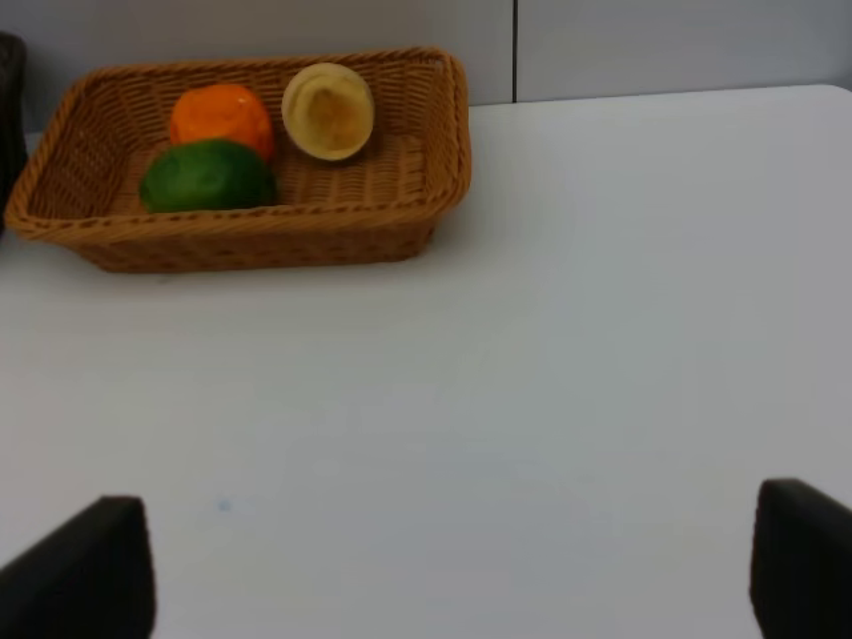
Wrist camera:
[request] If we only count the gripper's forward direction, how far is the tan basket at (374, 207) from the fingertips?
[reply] approximately 0.372 meters
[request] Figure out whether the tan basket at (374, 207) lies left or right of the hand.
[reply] left
